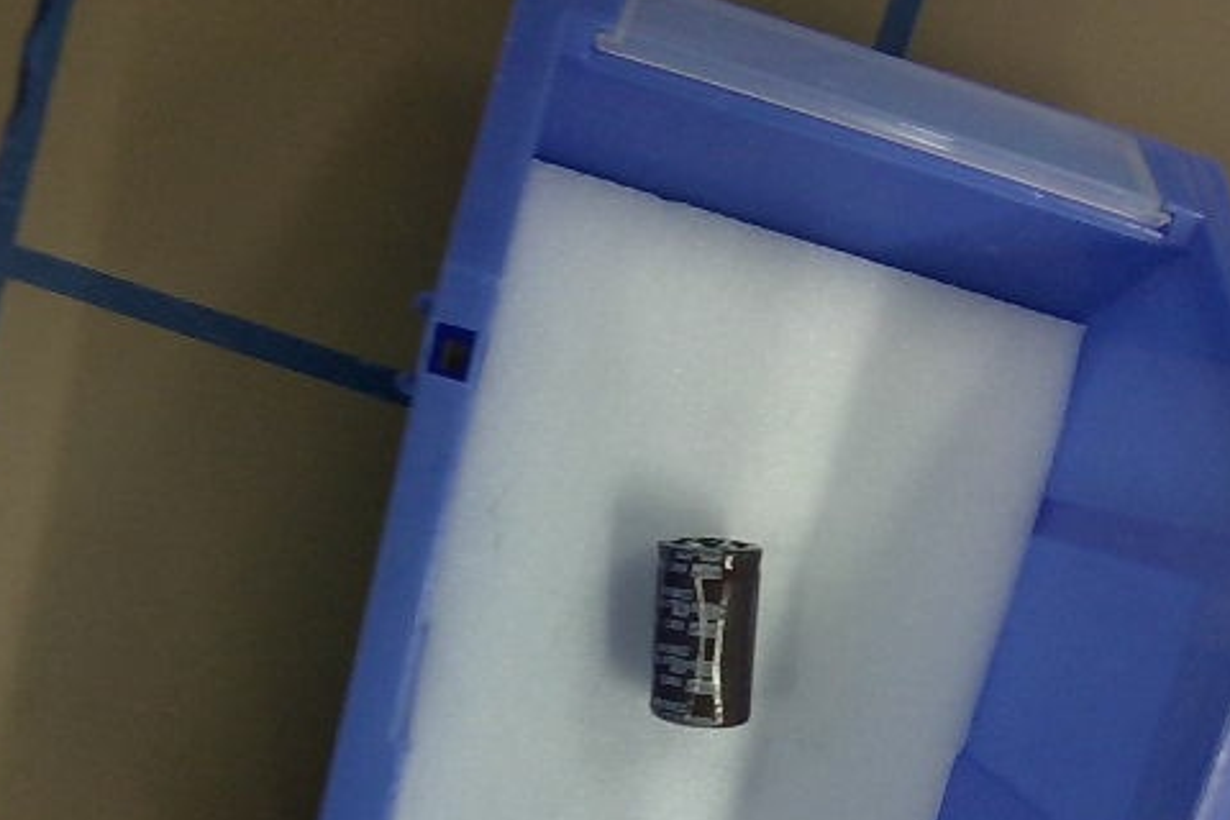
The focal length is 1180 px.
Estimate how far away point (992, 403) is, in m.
0.358
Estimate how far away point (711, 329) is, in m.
0.343
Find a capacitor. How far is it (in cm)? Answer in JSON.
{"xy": [705, 575], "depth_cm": 33.9}
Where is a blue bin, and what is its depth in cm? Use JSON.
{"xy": [1190, 516], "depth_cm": 30.4}
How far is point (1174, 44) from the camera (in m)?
0.346
